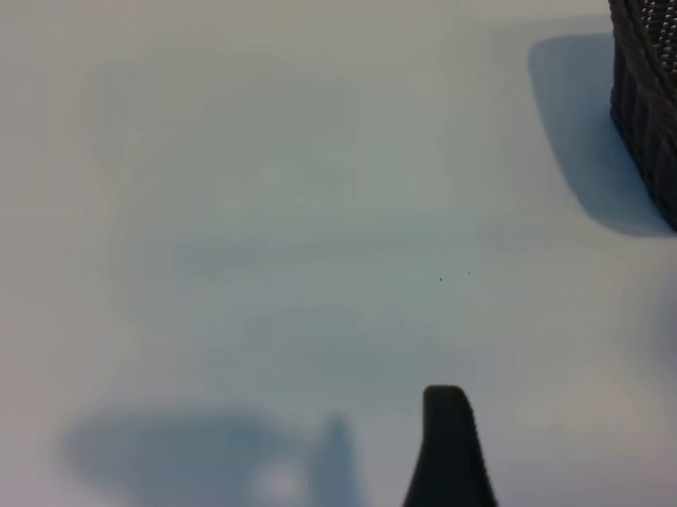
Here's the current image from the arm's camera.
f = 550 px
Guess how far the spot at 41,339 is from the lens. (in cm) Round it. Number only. 30
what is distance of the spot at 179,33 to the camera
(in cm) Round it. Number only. 43
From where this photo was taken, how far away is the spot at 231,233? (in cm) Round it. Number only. 34
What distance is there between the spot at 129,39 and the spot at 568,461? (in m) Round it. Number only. 0.41
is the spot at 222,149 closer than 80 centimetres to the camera yes
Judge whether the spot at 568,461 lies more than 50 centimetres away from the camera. no
